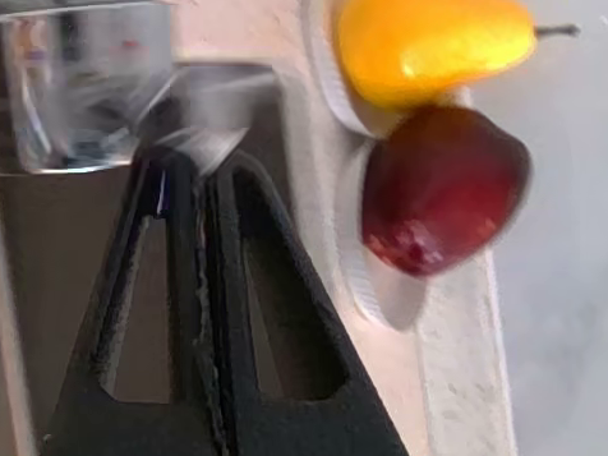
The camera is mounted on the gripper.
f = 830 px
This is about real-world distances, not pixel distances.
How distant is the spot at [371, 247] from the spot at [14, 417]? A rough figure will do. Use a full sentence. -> A straight line from the spot at [14, 417] to the spot at [371, 247] would be 23 cm long.
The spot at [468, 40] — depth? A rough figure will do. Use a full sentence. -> The spot at [468, 40] is at a depth of 44 cm.
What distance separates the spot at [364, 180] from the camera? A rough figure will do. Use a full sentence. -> The camera is separated from the spot at [364, 180] by 44 cm.
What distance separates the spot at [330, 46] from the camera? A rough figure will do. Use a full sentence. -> From the viewpoint of this photo, the spot at [330, 46] is 43 cm away.
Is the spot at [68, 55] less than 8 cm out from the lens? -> No.
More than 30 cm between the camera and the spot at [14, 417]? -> Yes.
